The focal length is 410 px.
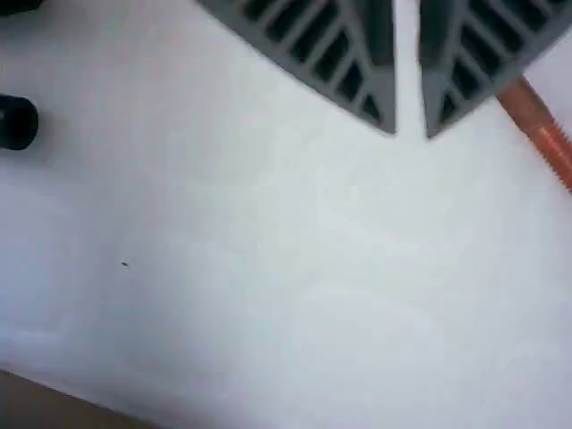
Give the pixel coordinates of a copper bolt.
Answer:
(541,130)

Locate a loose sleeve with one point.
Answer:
[16, 121]

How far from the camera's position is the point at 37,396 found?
0.701 ft
